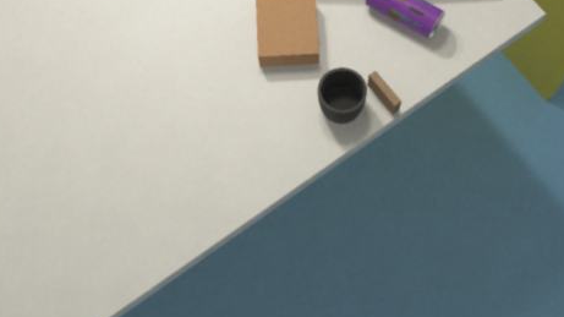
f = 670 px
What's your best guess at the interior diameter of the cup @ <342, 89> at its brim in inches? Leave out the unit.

3

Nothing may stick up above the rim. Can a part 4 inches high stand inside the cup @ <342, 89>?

No.

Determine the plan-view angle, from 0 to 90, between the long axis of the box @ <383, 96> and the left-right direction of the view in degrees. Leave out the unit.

54

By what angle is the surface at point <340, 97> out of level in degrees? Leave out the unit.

0

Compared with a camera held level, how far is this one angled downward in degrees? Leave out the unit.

71

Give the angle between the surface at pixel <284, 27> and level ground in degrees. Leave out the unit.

0

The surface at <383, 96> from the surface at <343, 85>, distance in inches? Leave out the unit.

3

